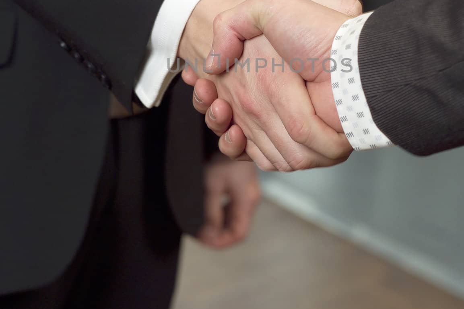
### From the camera's point of view, is the point at 174,205 or the white shirt cuff seen at 173,31 farther away? Reply in plain English.
Farther: the point at 174,205

### I'd like the distance from the camera to the patterned shirt cuff seen at 353,89. Reply in plain English.
It's 30.0 in away.

### Roughly how far is the point at 330,146 from the white shirt cuff seen at 173,31 in the actual scene? Reply in plain English.
They're about 5.6 in apart.

### Estimate depth: the point at 164,181. Reply in plain English.
It's roughly 38.6 in from the lens.

### So how far away from us is the point at 118,19 in this picture? Reply in plain English.
Around 32.2 in.

### Can you estimate how far the patterned shirt cuff seen at 353,89 is from the point at 164,181? Reply in plain English.
That's roughly 10.8 in.

### distance from camera to the point at 330,146? Reply in plain English.
Approximately 30.6 in.

### What is the Euclidean distance between the point at 118,19 and the point at 174,205? Reply in plain English.
About 9.2 in, straight-line.

